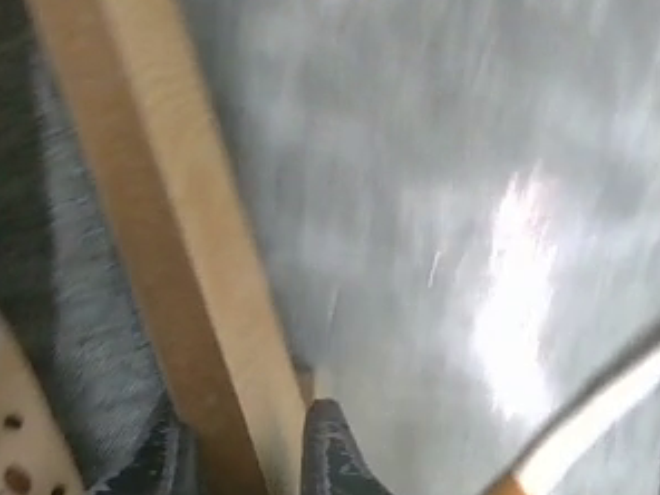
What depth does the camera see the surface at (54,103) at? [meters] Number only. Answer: 0.219
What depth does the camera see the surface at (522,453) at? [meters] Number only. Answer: 0.238
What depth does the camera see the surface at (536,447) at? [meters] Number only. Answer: 0.238
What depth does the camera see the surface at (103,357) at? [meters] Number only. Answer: 0.232
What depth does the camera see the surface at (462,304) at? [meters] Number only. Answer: 0.230
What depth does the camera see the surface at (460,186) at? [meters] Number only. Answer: 0.224
